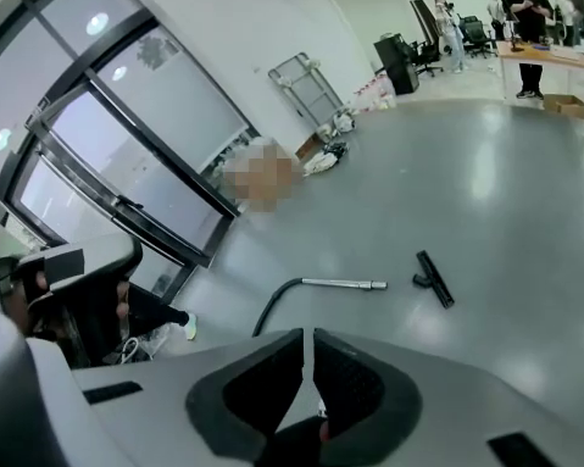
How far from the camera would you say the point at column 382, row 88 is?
roughly 2.5 m
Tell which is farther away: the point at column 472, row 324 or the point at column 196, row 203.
the point at column 196, row 203
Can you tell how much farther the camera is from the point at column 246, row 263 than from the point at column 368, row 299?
roughly 0.8 m
